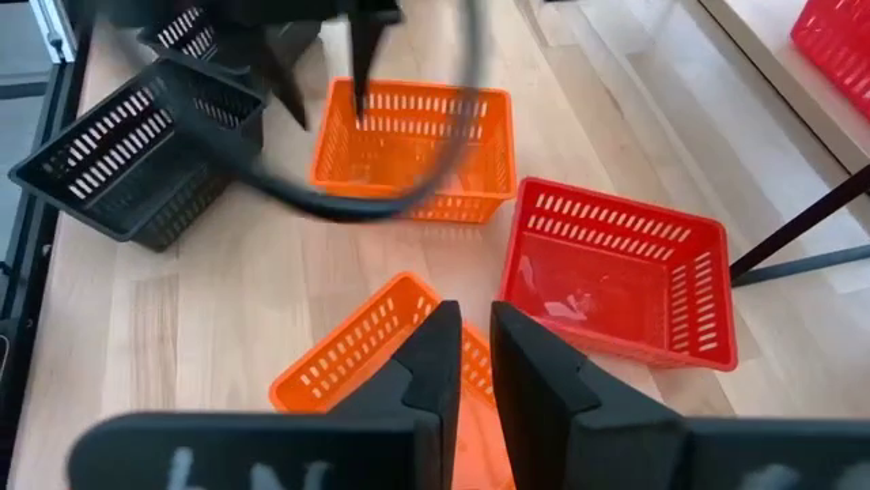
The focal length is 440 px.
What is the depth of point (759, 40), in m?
0.285
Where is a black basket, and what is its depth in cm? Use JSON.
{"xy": [123, 172], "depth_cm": 37.7}
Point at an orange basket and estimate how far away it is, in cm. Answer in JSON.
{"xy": [375, 154], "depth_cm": 40.4}
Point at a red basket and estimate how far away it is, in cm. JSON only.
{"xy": [615, 274], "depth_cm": 35.8}
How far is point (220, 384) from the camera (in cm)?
29.8
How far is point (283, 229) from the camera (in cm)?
36.2
